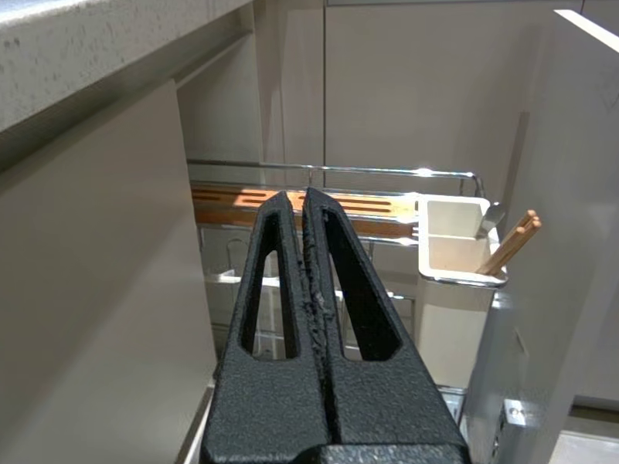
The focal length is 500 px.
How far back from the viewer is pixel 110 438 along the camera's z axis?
1.124 feet

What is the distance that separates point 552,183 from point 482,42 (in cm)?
23.3

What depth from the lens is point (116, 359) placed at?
0.340 metres

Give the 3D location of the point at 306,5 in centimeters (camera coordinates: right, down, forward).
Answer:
(-0.6, -30.7, 68.0)

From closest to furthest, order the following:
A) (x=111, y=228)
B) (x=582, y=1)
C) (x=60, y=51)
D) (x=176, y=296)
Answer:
(x=60, y=51) → (x=111, y=228) → (x=176, y=296) → (x=582, y=1)

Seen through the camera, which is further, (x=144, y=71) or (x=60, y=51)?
(x=144, y=71)

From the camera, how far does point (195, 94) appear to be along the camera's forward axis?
2.281 ft

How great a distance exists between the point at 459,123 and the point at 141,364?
1.820 feet

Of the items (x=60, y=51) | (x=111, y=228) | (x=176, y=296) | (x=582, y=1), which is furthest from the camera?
(x=582, y=1)

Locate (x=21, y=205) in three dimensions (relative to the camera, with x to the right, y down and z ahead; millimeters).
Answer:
(-140, -13, 230)

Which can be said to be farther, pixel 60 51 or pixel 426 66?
pixel 426 66

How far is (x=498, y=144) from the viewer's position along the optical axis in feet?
2.440

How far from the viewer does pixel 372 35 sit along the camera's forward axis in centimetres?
68.9

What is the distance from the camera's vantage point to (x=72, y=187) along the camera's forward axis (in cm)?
26.8

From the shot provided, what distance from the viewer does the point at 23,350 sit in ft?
0.802

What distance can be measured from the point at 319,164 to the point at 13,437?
621 mm

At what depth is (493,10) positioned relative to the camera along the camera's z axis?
65.3cm

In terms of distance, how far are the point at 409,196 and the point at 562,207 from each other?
166mm

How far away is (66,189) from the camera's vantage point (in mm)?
263

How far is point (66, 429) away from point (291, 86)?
1.884 feet

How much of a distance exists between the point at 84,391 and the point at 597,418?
1.007 m

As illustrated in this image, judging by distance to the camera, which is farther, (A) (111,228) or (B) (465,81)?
(B) (465,81)

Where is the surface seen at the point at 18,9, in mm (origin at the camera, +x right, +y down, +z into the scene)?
(-122, -94, 197)
